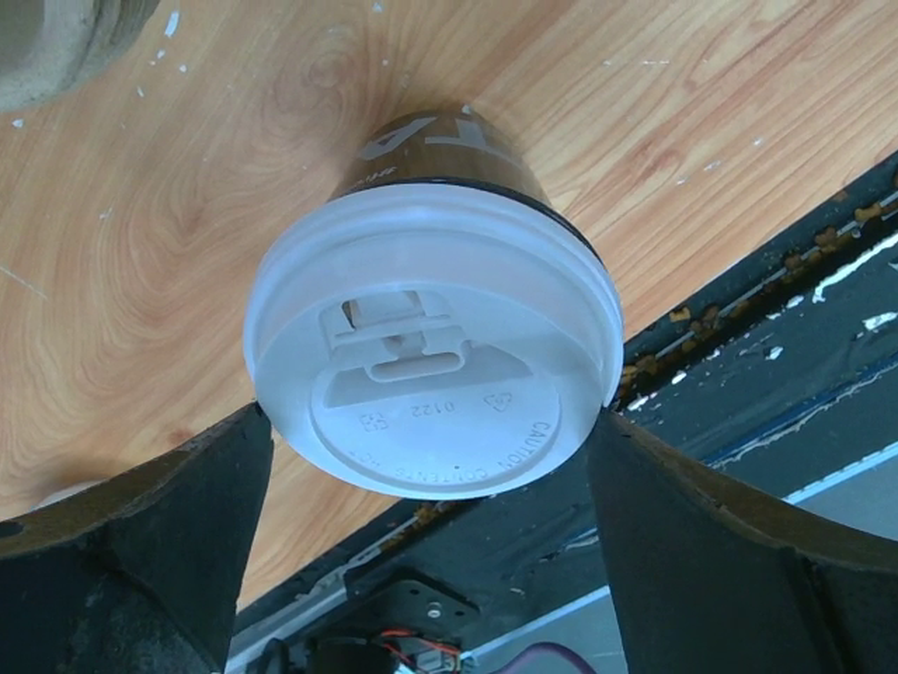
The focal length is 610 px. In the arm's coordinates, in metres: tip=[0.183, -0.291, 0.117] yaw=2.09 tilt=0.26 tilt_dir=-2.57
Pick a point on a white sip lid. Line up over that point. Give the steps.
White sip lid: pixel (434, 330)
Going straight down, the gripper lands at: (429, 413)
Offset right in the image ≈ 0.001 m
Offset up in the image ≈ 0.032 m
Image right, in the arm's axes = (cos(yaw), sin(yaw)) = (cos(2.09), sin(2.09)) = (-0.496, 0.868)
Image up, in the arm's axes = (-sin(yaw), cos(yaw)) = (-0.868, -0.496)
Move = offset right × image right + offset up × image up = 0.001 × (-0.496, 0.868) + 0.032 × (-0.868, -0.496) = (-0.028, -0.015) m
Target = tip + move = (0.183, -0.291) + (-0.028, -0.015) = (0.155, -0.306) m
Length of the move = √((-0.028)² + (-0.015)²) = 0.032 m
Lined up before moving (within 0.02 m)? 0.032 ≥ 0.02, so no
